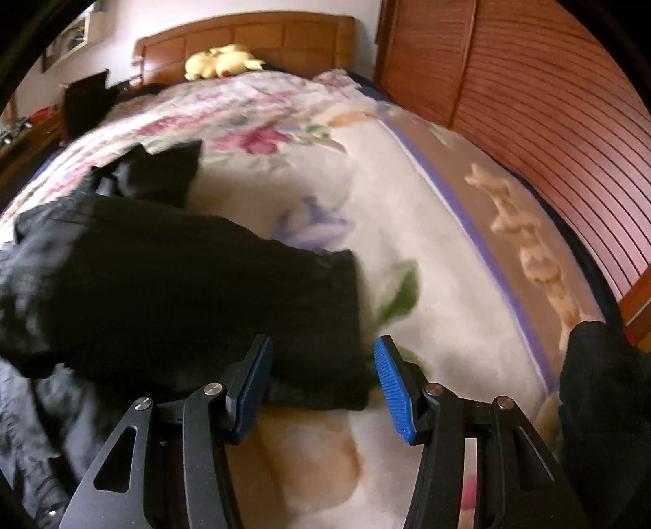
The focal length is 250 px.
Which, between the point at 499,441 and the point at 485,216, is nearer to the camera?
the point at 499,441

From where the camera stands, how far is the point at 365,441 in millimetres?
137

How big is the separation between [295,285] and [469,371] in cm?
15.1

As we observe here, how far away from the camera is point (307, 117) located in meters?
0.50

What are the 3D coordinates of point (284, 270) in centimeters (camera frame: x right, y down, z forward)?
(-3.0, -0.7, 18.3)

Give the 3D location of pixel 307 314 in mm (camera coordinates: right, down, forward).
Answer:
(-13, 24, 175)

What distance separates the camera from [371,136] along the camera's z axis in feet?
1.22

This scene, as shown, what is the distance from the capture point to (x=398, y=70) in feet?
2.59

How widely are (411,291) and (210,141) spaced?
46.2 cm

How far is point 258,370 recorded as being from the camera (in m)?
0.09

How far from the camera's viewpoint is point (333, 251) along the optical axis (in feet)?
0.80

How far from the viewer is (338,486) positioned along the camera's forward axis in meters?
0.12

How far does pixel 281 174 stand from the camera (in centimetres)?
32.8

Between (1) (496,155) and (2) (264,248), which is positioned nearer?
(2) (264,248)

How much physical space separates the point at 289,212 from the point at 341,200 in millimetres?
68

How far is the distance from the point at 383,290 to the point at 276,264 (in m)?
0.10

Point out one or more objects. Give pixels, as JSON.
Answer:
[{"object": "dark sleeve", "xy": [203, 293]}]

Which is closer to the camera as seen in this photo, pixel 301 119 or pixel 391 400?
pixel 391 400
